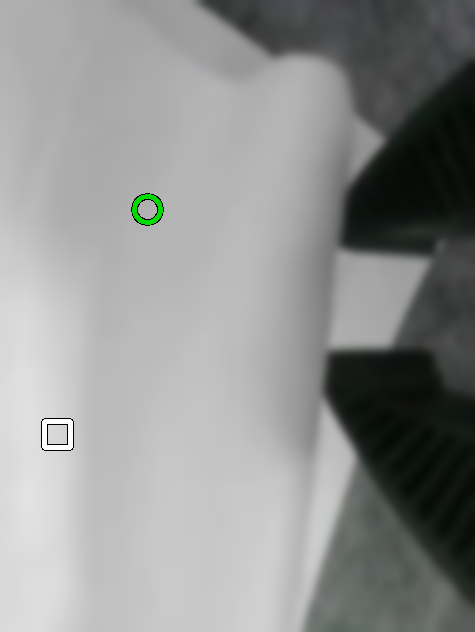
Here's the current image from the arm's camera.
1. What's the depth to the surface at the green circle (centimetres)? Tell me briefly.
12.1 centimeters from the camera.
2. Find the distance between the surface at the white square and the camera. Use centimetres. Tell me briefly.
12.0 centimeters from the camera.
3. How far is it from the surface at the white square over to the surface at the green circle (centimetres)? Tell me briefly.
They're about 3.7 centimeters apart.
